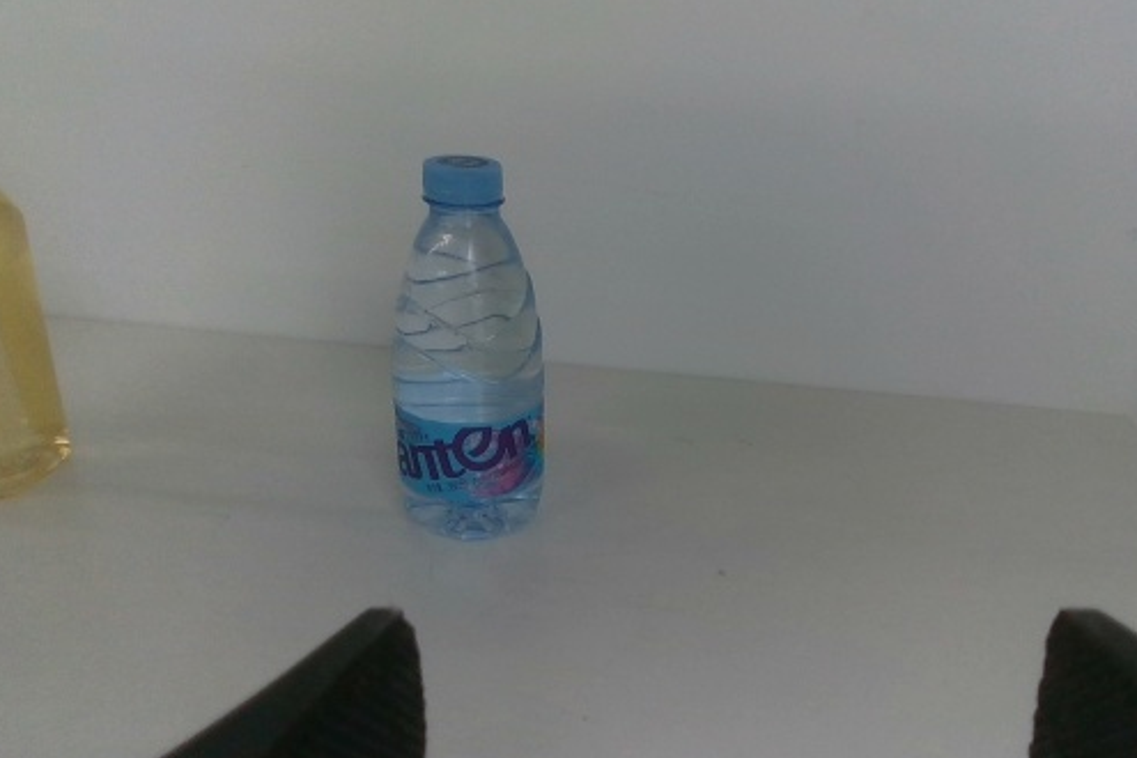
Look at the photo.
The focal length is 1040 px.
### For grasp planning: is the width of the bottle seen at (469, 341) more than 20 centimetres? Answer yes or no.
No.

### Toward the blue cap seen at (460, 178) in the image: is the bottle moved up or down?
up

